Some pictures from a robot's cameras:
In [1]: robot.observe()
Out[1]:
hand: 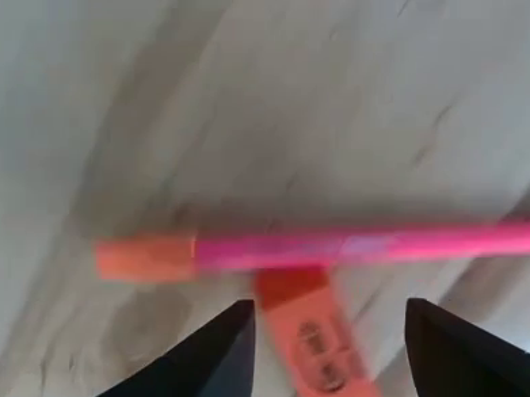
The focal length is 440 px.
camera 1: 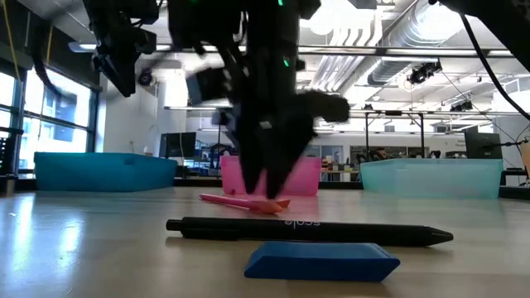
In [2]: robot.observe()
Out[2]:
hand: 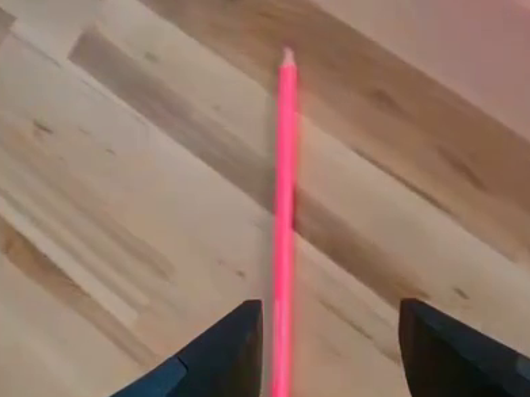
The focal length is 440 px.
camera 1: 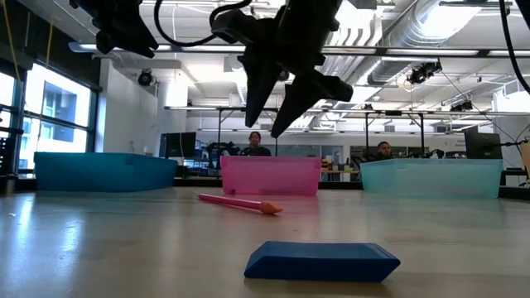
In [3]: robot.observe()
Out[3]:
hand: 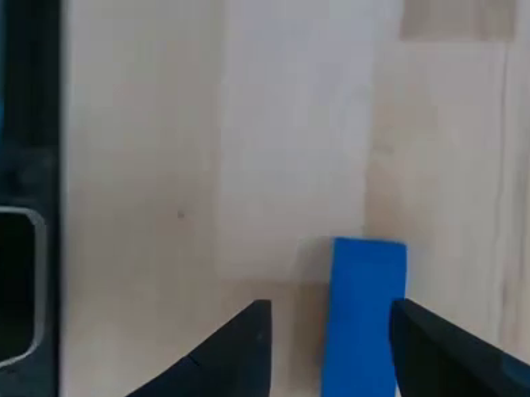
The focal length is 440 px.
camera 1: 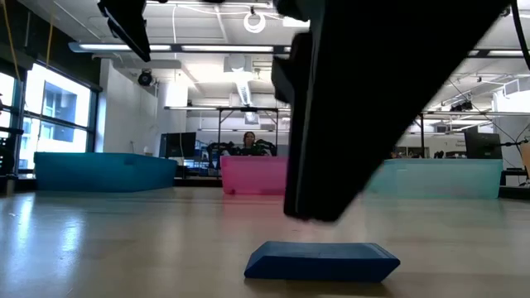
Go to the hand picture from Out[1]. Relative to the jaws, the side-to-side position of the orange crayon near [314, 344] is 0.5 centimetres to the left.
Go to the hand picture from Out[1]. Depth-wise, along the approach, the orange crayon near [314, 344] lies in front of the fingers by 0.8 centimetres.
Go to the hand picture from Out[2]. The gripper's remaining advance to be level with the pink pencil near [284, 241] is 9.0 centimetres.
